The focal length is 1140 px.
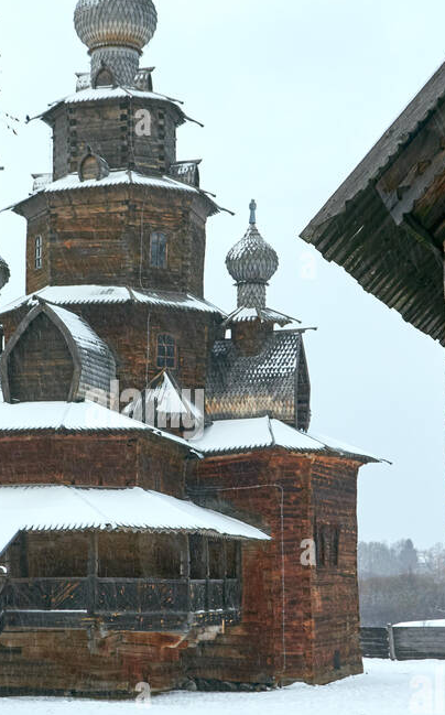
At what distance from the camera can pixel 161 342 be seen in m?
28.5

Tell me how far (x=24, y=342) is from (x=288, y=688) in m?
10.1

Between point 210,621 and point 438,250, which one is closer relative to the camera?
point 438,250

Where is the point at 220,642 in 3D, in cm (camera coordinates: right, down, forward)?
(-3, 680, 2682)

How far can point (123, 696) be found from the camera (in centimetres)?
2273

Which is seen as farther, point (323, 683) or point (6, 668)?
point (323, 683)

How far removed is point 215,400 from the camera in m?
30.1

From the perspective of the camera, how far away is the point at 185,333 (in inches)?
1136

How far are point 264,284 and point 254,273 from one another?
43cm

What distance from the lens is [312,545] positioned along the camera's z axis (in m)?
27.2

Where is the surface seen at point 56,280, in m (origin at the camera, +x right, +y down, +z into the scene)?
(-4.17, -1.93, 28.76)

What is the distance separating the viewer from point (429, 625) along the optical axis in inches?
1442

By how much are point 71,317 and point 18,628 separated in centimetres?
755

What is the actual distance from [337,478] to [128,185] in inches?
361

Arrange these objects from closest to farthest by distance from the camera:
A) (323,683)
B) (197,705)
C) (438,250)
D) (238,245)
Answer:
(438,250) < (197,705) < (323,683) < (238,245)

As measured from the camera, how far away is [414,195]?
5.79 metres

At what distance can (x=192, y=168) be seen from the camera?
100 ft

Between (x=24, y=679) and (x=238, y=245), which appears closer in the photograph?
(x=24, y=679)

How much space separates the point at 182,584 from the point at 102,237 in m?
9.66

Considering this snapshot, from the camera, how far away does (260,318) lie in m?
31.0

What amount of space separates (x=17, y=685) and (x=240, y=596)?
20.8ft

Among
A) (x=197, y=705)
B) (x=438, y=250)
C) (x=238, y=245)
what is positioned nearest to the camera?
(x=438, y=250)

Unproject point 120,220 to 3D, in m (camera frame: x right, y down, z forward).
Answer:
(-2.53, -3.36, 28.52)
